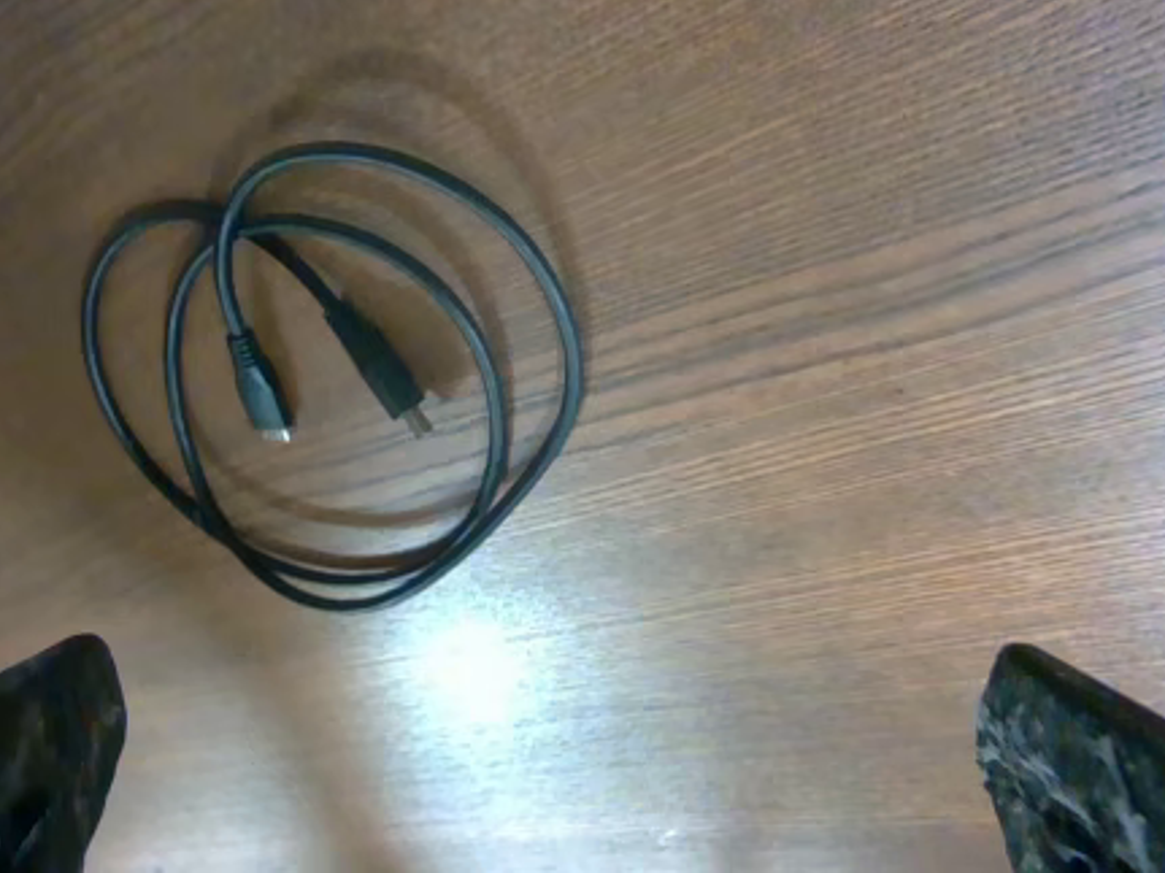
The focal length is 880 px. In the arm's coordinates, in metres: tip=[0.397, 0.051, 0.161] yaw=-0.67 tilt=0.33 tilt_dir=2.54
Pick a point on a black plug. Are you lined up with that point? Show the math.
Black plug: at (379, 363)
Where the gripper would land: (755, 254)
Gap right in the picture ≈ -0.115 m
Gap up in the picture ≈ -0.046 m
Picture right, in the arm's axes = (cos(yaw), sin(yaw)) = (cos(-0.67), sin(-0.67)) = (0.784, -0.621)
Picture up, in the arm's axes = (-sin(yaw), cos(yaw)) = (0.621, 0.784)
Move = gap right * picture right + gap up * picture up = -0.115 * (0.784, -0.621) + (-0.046) * (0.621, 0.784) = (-0.119, 0.035) m
New position = tip + move = (0.397, 0.051) + (-0.119, 0.035) = (0.278, 0.086) m
Distance to move = sqrt((-0.119)^2 + 0.035^2) = 0.124 m
Lined up (within 0.02 m)? 0.124 >= 0.02, so no
